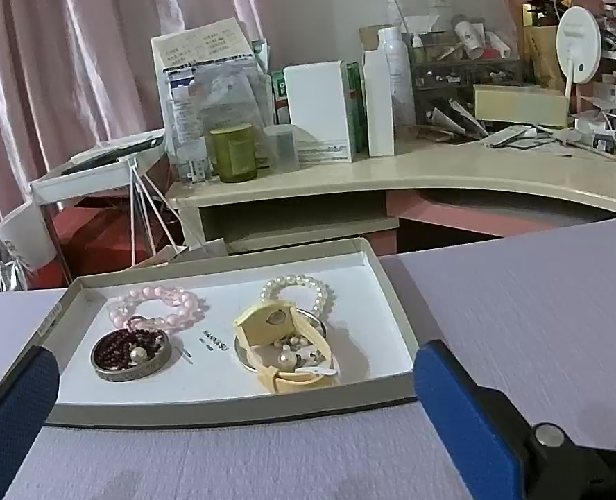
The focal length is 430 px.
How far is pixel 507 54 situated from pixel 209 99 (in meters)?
0.745

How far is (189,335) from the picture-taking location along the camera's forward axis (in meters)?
0.340

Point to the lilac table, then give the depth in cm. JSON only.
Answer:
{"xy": [585, 329], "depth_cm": 27.8}

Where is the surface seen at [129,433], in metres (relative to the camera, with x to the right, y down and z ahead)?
(-0.112, 0.123, 0.244)

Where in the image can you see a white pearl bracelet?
(300,289)

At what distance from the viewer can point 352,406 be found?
0.246m

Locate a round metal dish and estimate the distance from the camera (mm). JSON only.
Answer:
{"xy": [130, 355], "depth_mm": 306}

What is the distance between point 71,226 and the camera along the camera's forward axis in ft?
2.492

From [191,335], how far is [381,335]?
154 millimetres

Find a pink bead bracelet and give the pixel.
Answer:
(162, 304)

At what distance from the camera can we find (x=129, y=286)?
404 millimetres

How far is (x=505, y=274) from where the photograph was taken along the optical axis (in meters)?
0.364

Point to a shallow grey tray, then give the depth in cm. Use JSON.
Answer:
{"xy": [397, 321], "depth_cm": 30.6}

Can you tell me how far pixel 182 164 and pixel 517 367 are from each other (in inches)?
25.61

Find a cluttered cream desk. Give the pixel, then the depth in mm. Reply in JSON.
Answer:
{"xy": [480, 176], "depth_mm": 645}

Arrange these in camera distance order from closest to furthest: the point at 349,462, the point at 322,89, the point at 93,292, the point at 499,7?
the point at 349,462 < the point at 93,292 < the point at 322,89 < the point at 499,7

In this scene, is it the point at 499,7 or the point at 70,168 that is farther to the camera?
the point at 499,7

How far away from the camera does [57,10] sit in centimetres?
83.5

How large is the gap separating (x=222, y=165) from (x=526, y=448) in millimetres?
723

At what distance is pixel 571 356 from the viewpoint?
0.257 meters

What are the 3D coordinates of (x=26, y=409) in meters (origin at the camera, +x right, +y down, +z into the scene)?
(-0.058, 0.036, 0.072)

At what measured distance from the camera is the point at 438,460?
0.688 feet

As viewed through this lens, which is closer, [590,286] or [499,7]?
[590,286]
